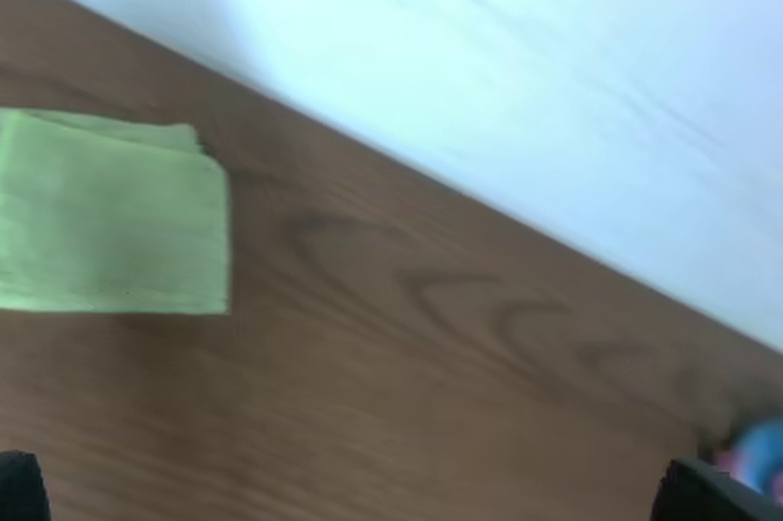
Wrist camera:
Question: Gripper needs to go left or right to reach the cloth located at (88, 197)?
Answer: Left, judging by the image.

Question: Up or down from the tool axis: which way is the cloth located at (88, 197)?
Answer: The gripper should go down.

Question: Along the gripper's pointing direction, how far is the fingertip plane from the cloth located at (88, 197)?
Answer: About 0.289 metres, forward only.

